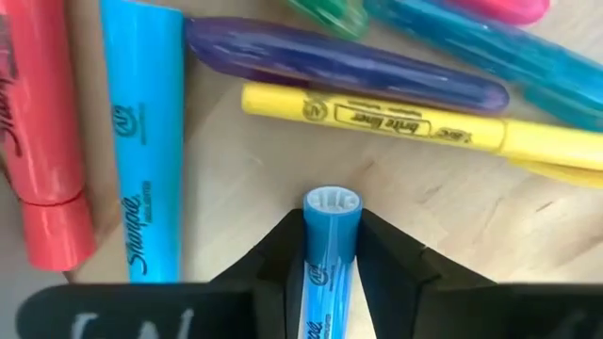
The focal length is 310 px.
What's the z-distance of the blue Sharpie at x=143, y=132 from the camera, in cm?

approximately 7.9 cm

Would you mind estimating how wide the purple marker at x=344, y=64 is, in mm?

approximately 13 mm

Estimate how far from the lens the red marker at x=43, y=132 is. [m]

approximately 0.080 m

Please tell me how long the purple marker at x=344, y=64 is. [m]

approximately 0.087 m

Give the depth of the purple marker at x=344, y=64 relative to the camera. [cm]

approximately 7.9 cm

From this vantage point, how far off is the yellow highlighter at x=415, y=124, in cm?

approximately 8.5 cm

